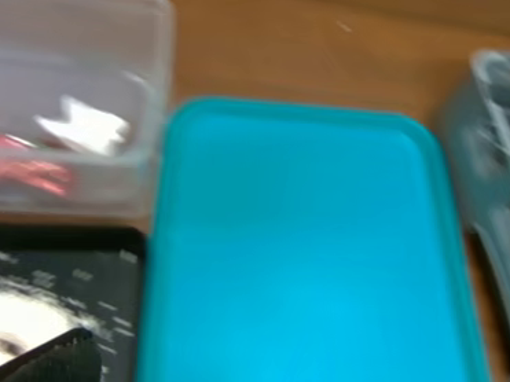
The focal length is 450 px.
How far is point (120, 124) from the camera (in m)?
0.429
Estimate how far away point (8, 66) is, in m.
0.455
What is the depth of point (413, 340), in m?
0.423
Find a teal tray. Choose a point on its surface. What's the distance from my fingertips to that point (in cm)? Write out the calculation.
Where the fingertips would meet: pixel (310, 354), depth ≈ 9.5 cm
Teal tray: pixel (311, 338), depth ≈ 40.2 cm
Ahead = object depth − fingertip depth = 40.2 − 9.5 = 30.7 cm
Right of the fingertips ≈ -0.2 cm
Down from the fingertips ≈ 9.4 cm
Distance = √(ahead² + right² + down²) = √(30.7² + (-0.2)² + 9.4²) = 32.1 cm
